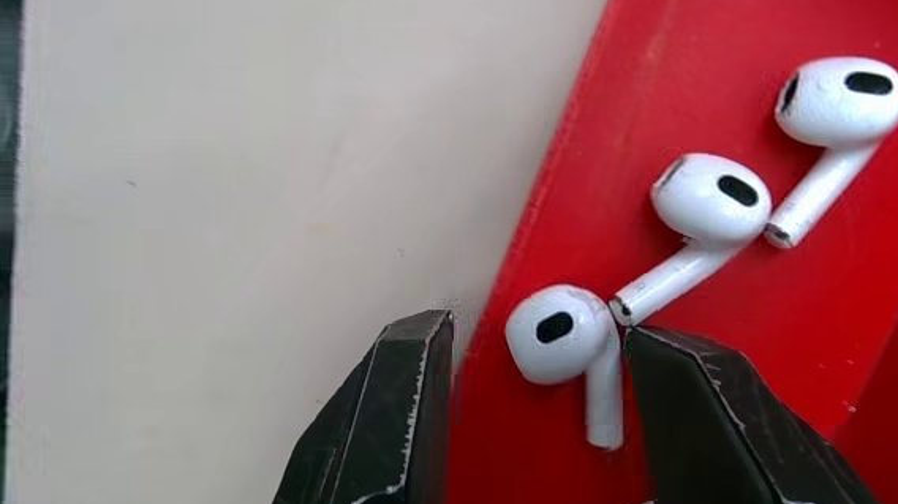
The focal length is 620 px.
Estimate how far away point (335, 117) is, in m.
0.112
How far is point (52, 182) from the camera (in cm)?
11.1
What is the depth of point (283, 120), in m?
0.112
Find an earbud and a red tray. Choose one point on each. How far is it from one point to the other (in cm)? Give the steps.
Earbud: pixel (566, 345), depth ≈ 10.3 cm
Red tray: pixel (712, 111), depth ≈ 11.1 cm
Difference in the image plane ≈ 4.9 cm
Depth difference = 11.1 − 10.3 = 0.8 cm
Distance = √(difference in the image plane² + depth difference²) = √(4.9² + 0.8²) = 5.0 cm
